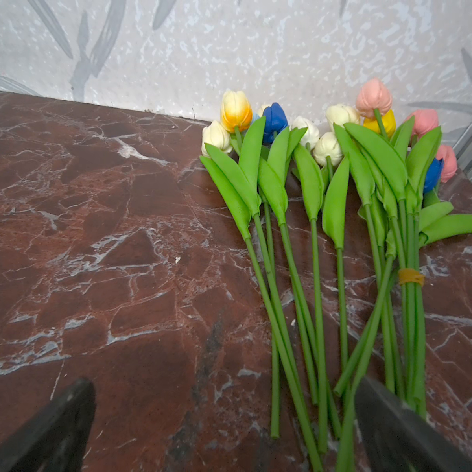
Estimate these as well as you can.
fingertip plane to the flowers at [336, 204]:
18.2cm
left/right shift for the flowers at [336, 204]:
right: 11.4cm
